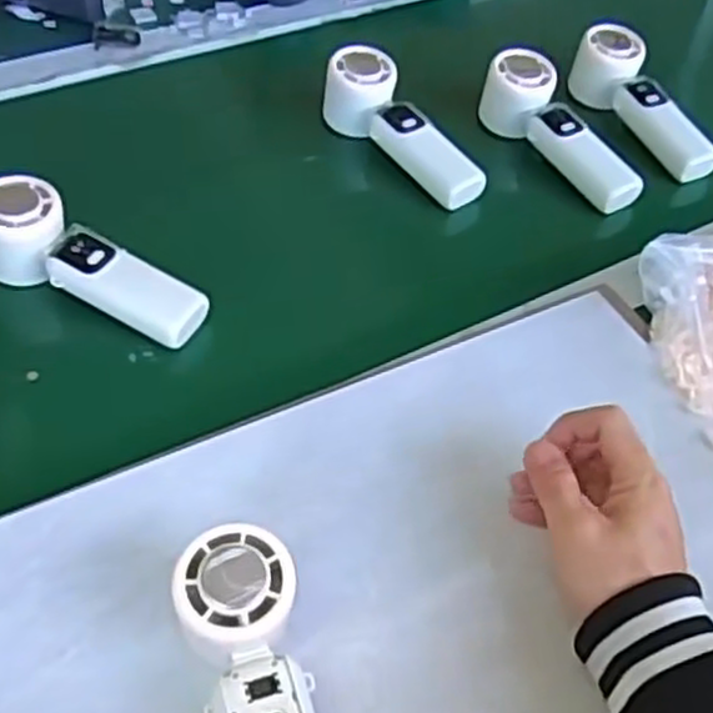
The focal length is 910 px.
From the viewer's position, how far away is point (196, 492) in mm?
504

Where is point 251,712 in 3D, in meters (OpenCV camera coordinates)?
(-0.046, 0.157, 0.408)

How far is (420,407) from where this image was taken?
0.56 meters

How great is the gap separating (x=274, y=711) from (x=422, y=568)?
0.392ft

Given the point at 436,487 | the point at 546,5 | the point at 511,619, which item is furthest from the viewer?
the point at 546,5

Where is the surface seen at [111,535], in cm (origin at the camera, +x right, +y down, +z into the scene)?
(-13.0, 9.5, 49.0)

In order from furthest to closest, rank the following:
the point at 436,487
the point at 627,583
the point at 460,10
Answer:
the point at 460,10 > the point at 436,487 > the point at 627,583

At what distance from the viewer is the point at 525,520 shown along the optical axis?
51.5 cm

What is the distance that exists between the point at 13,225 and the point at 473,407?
0.32 metres

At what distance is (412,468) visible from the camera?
535 mm

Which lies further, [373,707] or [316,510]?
[316,510]

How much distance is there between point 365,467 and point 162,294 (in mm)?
181

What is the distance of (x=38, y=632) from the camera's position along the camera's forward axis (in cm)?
45.7

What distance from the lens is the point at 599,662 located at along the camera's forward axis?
431 mm

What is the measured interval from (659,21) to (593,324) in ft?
2.45

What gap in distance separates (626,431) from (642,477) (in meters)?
0.03

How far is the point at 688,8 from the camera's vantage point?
3.873 feet

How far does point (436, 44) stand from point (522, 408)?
1.907 feet

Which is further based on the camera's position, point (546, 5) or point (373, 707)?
point (546, 5)

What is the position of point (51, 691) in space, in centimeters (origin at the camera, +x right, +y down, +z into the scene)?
(-14.4, 15.9, 44.1)

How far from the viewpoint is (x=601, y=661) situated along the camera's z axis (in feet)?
1.41

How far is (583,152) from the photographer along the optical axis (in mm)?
724
